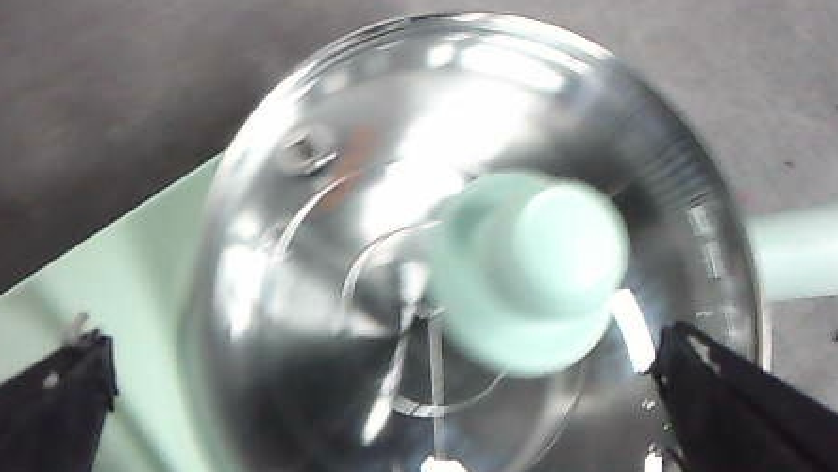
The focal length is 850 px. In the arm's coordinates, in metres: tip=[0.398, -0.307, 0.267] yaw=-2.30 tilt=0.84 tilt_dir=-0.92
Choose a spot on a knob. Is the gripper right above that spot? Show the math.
Knob: at (529, 267)
Spot straight below the gripper: (310, 444)
Gap right in the image ≈ 0.041 m
Gap up in the image ≈ 0.031 m
Image right, in the arm's axes = (cos(yaw), sin(yaw)) = (cos(-2.30), sin(-2.30)) = (-0.666, -0.746)
Image up, in the arm's axes = (-sin(yaw), cos(yaw)) = (0.746, -0.666)
Move = gap right × image right + gap up × image up = 0.041 × (-0.666, -0.746) + 0.031 × (0.746, -0.666) = (-0.004, -0.051) m
Target = tip + move = (0.398, -0.307) + (-0.004, -0.051) = (0.394, -0.358) m
Distance to move = √((-0.004)² + (-0.051)²) = 0.051 m
Lined up (within 0.02 m)? 0.051 ≥ 0.02, so no
